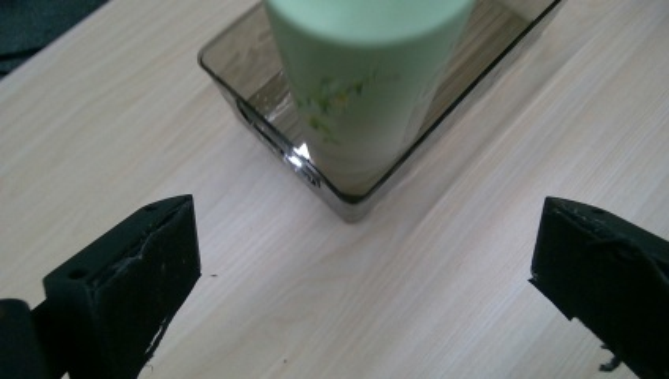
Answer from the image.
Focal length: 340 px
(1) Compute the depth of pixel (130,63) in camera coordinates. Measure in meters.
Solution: 0.327 meters
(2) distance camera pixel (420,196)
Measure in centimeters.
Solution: 27.7 centimeters
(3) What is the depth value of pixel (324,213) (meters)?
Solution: 0.277 meters
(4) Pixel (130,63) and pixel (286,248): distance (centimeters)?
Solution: 23.8 centimeters
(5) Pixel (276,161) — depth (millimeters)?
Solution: 291 millimeters
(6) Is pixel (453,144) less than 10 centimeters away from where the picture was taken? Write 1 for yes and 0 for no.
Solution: 0
